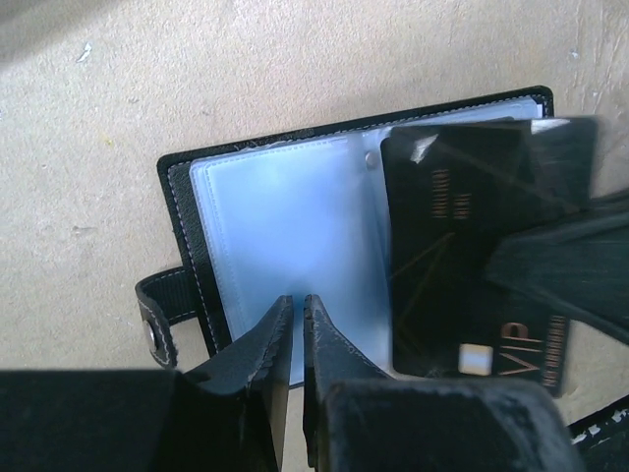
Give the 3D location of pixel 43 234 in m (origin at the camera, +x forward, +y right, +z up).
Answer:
(0.136, -0.099, 0.002)

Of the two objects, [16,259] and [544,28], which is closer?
[16,259]

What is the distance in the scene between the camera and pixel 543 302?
0.10m

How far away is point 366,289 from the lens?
0.500 feet

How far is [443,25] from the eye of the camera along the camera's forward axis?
0.15 metres

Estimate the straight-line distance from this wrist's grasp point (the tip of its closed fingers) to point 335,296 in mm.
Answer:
15

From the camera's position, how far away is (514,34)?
6.06 inches

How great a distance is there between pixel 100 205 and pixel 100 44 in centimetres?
5.5

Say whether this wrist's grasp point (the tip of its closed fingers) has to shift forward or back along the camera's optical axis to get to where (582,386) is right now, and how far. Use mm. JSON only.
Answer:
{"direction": "forward", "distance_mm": 48}

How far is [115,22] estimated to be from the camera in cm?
12.8

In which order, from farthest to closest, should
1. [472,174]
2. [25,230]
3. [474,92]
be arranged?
[474,92] > [25,230] > [472,174]

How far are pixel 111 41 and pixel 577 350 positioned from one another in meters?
0.24

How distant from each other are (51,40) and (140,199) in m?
0.06

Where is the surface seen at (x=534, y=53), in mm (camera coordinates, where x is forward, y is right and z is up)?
(157, 89, 77)

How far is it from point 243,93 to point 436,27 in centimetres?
8.0

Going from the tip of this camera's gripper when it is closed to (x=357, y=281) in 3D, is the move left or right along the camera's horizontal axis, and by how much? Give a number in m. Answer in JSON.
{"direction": "right", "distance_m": 0.023}

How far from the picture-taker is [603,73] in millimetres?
164

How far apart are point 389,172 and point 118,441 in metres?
0.12

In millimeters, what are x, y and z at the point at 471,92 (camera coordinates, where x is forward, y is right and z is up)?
(155, 62, 60)

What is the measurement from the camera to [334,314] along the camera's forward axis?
0.502 ft

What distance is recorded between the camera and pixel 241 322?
0.484 feet

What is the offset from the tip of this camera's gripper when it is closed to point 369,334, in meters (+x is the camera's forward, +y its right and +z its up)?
(0.009, 0.029, -0.014)

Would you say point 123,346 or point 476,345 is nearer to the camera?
point 476,345

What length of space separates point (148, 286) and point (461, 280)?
111 millimetres

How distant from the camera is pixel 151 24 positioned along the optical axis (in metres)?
0.13

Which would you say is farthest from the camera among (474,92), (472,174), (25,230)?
(474,92)
